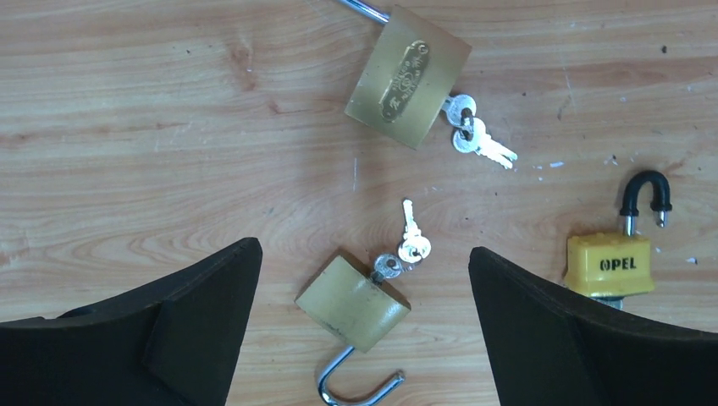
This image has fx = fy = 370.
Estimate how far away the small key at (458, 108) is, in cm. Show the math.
Actual span ≈ 1.8 cm
Endpoints: (447, 118), (471, 97)
Apparent span = √((471 − 447)² + (118 − 97)²) = 32 px
Distance from the camera = focal length × actual span / apparent span = 370 × 1.8 / 32 = 20.8 cm
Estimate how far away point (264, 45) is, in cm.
22.0
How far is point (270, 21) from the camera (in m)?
0.216
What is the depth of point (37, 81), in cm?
22.8
